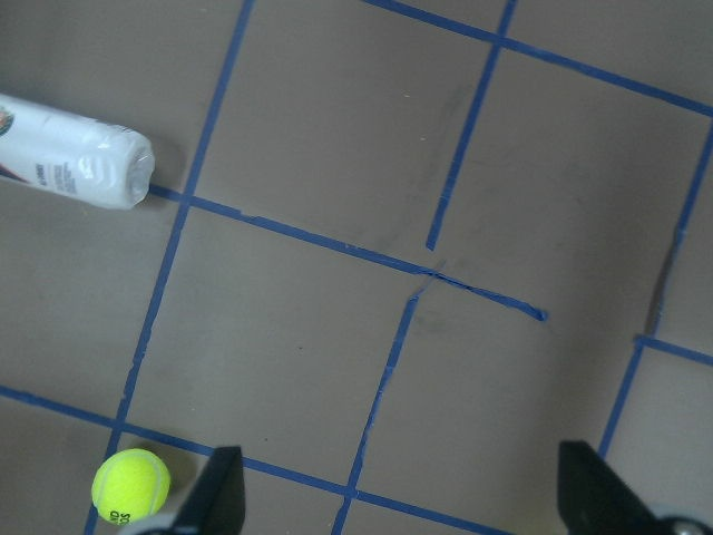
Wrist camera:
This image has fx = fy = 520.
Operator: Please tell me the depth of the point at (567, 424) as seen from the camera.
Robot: Its depth is about 534 millimetres.
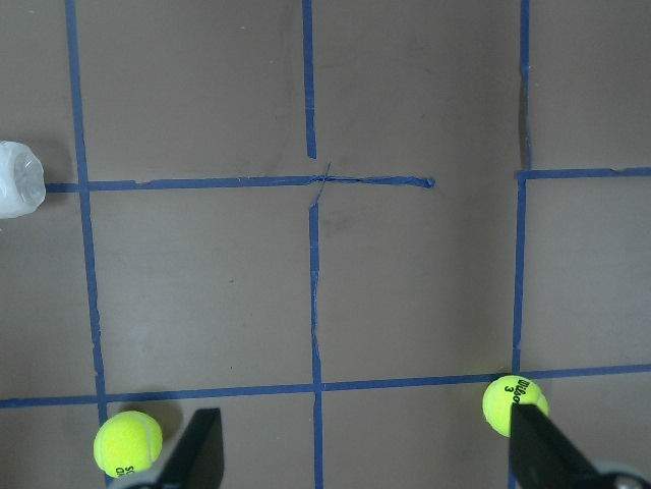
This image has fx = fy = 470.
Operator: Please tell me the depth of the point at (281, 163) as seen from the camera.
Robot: Its depth is about 515 millimetres.
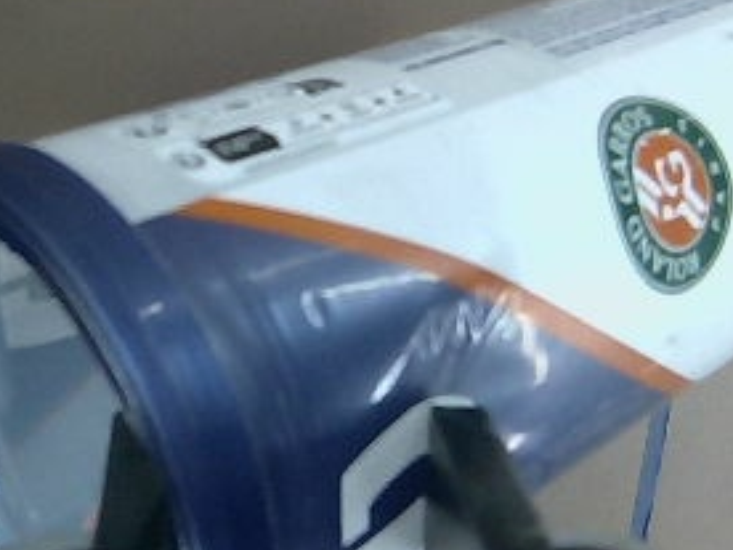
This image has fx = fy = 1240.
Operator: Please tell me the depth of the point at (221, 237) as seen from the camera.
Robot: Its depth is about 132 millimetres.
